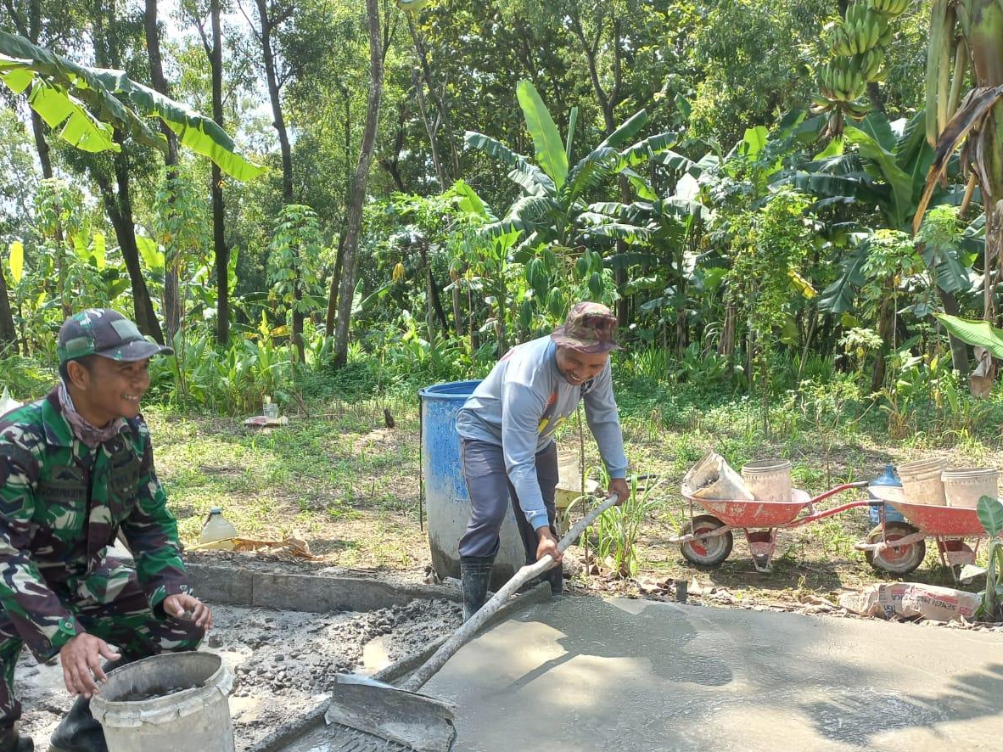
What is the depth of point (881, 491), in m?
5.32
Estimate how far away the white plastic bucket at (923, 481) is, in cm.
501.2
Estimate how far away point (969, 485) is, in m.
4.77
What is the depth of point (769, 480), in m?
5.38
